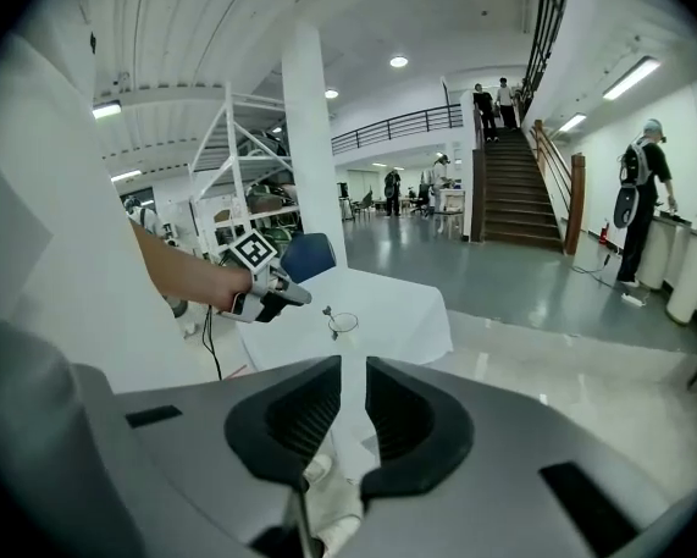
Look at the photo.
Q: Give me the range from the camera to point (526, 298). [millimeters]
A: About 1077 millimeters
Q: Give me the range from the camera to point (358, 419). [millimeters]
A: About 381 millimeters
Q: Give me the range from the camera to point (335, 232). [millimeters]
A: About 1504 millimeters
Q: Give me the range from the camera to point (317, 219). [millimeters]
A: About 1402 millimeters
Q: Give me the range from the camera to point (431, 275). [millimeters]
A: About 1731 millimeters
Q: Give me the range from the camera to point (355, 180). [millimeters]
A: About 6517 millimeters
